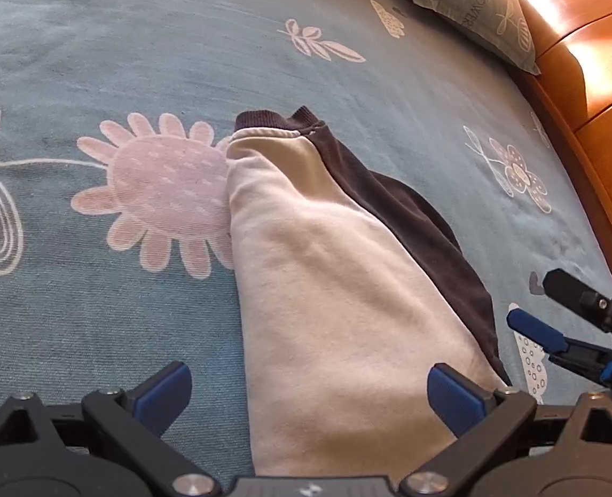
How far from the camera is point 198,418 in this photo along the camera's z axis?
198 mm

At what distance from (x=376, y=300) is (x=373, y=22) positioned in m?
0.552

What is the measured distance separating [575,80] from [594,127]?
0.495 feet

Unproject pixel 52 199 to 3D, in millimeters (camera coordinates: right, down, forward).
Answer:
(-156, -32, 209)

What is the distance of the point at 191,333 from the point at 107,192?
4.18 inches

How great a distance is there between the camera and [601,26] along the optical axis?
741mm

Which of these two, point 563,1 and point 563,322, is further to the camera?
point 563,1

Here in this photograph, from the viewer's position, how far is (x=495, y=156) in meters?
0.581

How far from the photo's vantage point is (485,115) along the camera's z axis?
26.03 inches

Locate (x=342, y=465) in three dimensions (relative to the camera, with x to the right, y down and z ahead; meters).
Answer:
(0.020, 0.116, 0.191)

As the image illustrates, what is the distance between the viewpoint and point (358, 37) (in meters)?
0.527

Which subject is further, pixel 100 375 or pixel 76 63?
pixel 76 63

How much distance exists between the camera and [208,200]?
26.9cm

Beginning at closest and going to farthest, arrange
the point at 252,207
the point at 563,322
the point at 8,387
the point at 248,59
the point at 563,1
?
the point at 8,387 < the point at 252,207 < the point at 248,59 < the point at 563,322 < the point at 563,1

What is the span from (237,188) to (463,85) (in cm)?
61.8

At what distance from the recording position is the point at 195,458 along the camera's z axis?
0.187 meters

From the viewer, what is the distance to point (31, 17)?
0.258 meters

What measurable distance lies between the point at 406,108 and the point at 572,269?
14.94 inches

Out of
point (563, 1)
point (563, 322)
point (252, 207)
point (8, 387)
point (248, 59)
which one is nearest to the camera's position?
point (8, 387)

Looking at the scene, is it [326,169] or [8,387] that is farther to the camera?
[326,169]

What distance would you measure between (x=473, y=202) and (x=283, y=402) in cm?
37.0

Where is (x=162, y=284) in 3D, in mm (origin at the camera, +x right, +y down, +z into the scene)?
(-85, 21, 226)

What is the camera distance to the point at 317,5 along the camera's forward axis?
1.734 ft
